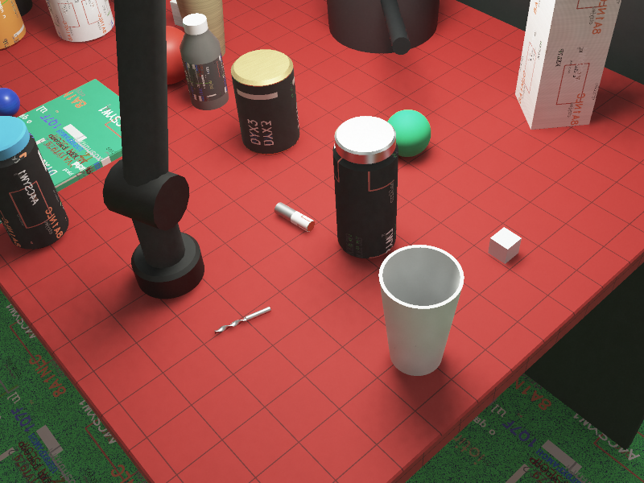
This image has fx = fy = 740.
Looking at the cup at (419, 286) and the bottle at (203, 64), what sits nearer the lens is the cup.
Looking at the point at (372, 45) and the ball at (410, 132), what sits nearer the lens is the ball at (410, 132).
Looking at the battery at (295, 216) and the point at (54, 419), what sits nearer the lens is the battery at (295, 216).
